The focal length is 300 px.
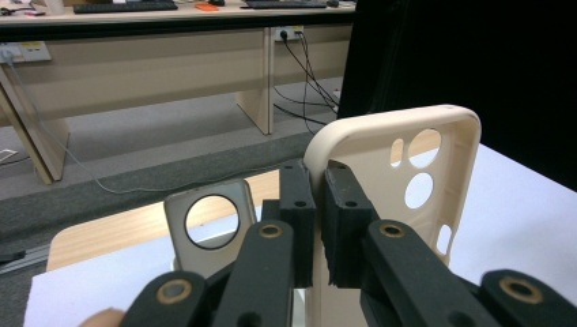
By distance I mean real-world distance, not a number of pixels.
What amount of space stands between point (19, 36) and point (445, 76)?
63.33 inches

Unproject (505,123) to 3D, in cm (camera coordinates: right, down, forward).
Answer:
(79.7, -14.9, 107.4)

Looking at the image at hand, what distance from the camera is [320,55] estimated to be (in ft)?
5.89

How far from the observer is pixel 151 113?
7.233ft

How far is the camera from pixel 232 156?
1.77 m

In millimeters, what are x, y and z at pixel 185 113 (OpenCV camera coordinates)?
(-770, -376, 2215)

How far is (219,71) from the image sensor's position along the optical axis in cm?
162.1

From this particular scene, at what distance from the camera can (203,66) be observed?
1569 mm

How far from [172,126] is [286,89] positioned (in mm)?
1015

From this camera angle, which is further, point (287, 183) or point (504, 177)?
point (504, 177)

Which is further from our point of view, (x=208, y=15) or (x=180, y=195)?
(x=208, y=15)

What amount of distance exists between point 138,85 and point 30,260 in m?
0.89

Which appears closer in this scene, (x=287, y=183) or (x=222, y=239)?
(x=287, y=183)

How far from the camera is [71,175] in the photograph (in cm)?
159.6

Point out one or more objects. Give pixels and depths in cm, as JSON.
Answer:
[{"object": "grey phone case", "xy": [211, 222], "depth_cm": 43.1}, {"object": "case wall", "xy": [391, 179], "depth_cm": 16.5}]

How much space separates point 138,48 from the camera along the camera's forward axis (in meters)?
1.40

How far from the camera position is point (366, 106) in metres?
1.66

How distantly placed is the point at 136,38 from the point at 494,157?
1485mm
